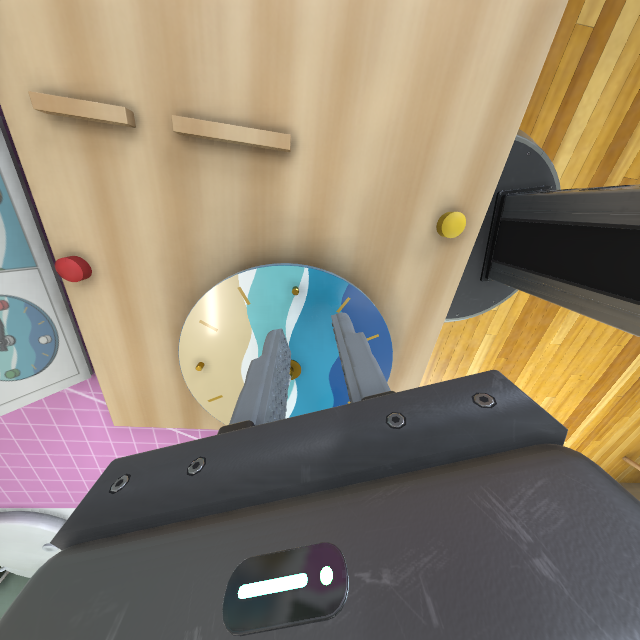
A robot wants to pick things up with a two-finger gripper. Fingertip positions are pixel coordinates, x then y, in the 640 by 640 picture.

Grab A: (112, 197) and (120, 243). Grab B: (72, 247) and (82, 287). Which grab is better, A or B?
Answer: B

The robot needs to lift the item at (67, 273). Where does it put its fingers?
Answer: [[57, 242], [93, 292]]

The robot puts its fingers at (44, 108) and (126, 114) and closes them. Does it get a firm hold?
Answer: No

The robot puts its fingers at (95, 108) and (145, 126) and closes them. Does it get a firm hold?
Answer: No

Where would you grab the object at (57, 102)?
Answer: [[80, 77], [96, 144]]

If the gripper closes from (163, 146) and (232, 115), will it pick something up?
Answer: No

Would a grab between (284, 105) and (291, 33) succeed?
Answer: No

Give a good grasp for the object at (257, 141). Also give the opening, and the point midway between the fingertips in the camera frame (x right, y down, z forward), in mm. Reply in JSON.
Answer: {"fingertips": [[235, 104], [236, 165]], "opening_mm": 32, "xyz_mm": [-53, -116, 149]}

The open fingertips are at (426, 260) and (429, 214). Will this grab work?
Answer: No

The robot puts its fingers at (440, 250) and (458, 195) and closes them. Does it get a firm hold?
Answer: Yes

